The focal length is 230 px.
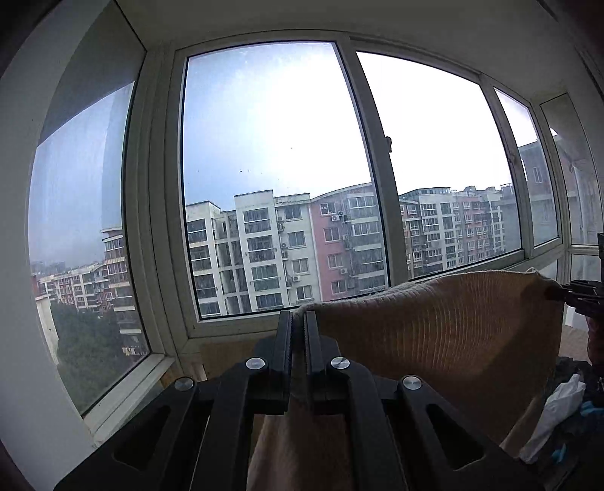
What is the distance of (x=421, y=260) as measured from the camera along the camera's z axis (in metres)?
0.635

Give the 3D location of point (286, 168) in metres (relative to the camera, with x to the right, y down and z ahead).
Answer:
(-0.030, -0.228, 0.571)

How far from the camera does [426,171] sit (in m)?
0.617

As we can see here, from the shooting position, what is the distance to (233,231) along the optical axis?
56.3 cm

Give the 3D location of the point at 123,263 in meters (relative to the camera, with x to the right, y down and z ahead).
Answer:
(-0.443, 0.017, 0.468)

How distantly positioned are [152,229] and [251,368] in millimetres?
556

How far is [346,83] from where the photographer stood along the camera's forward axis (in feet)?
1.876

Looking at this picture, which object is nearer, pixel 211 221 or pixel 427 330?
pixel 427 330

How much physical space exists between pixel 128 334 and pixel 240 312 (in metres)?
0.312

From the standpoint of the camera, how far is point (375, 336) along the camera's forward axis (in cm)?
13.4

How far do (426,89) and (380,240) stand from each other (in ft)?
2.054

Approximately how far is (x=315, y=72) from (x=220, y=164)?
1.393ft

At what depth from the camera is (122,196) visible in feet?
1.521

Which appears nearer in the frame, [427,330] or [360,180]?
[427,330]

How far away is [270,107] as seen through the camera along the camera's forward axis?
0.554 meters

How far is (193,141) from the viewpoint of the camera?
0.525m

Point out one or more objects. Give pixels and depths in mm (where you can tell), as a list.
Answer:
- window (272, 170)
- beige knit sweater (434, 321): 138 mm

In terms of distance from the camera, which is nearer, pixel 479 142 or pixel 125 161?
pixel 125 161
